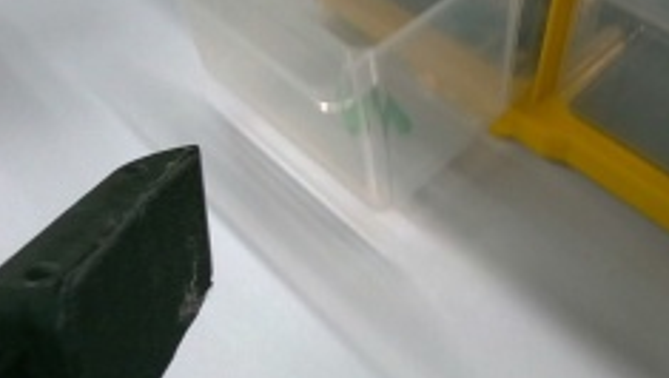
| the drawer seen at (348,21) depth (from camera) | 290 mm |
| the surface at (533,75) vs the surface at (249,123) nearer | the surface at (533,75) |
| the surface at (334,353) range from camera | 218 mm |
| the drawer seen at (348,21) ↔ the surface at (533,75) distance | 98 mm |
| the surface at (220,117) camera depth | 293 mm |
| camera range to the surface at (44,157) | 289 mm |
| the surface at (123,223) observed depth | 76 mm |
